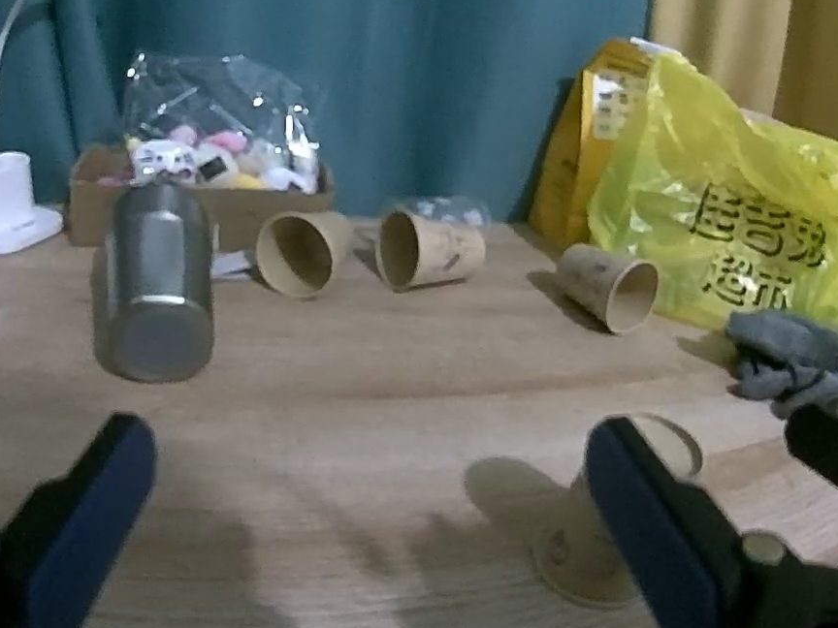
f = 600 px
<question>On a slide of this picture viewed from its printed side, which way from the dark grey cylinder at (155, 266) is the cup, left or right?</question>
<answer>Right.</answer>
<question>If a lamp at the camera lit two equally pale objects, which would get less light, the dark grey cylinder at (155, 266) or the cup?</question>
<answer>The cup.</answer>
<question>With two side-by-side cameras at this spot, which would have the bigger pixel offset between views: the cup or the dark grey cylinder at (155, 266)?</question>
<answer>The dark grey cylinder.</answer>
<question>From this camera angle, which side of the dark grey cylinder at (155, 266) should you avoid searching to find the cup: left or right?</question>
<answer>Left.</answer>
